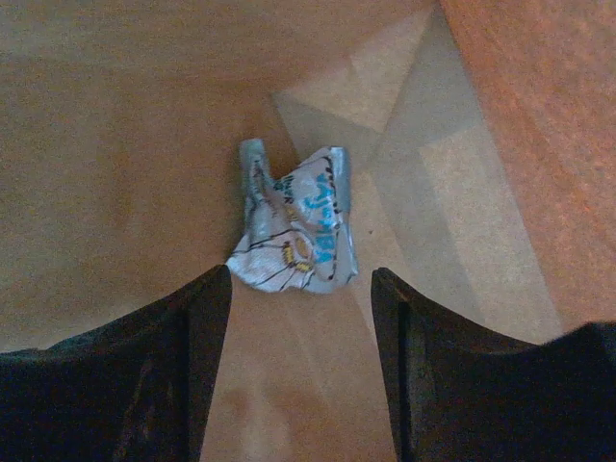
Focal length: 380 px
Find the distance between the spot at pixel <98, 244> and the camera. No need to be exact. 164 millimeters
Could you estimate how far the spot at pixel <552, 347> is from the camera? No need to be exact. 40 millimeters
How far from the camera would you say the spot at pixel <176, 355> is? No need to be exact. 91 millimeters
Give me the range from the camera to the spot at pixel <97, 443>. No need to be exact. 63 millimeters
